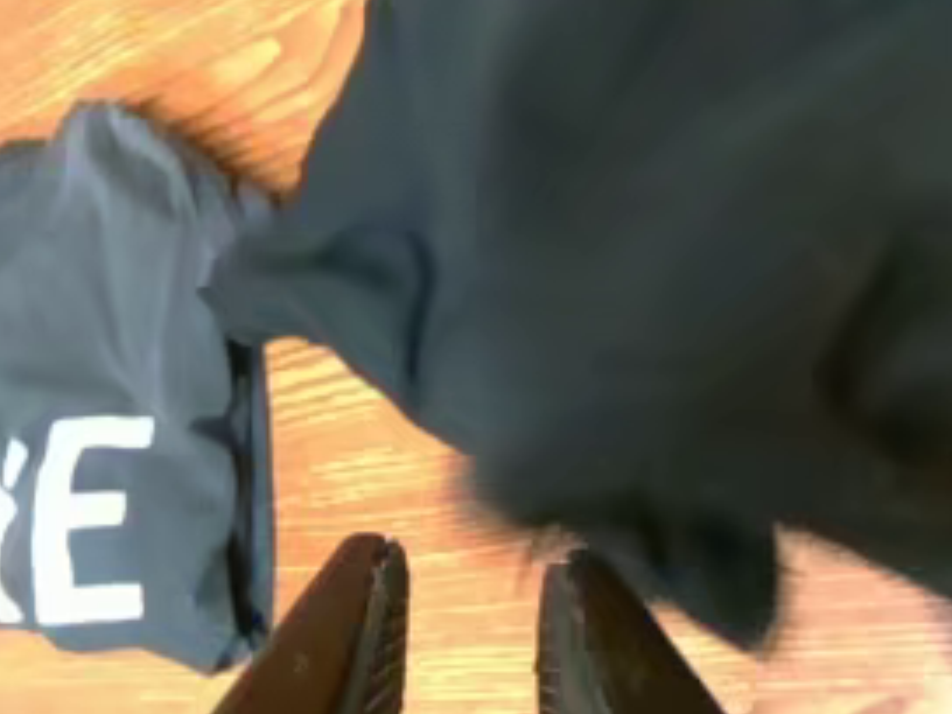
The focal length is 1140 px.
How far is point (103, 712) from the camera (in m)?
0.561
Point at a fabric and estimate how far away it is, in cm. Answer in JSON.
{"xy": [75, 397], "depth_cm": 49.3}
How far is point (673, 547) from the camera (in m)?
0.379
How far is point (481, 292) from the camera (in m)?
0.391
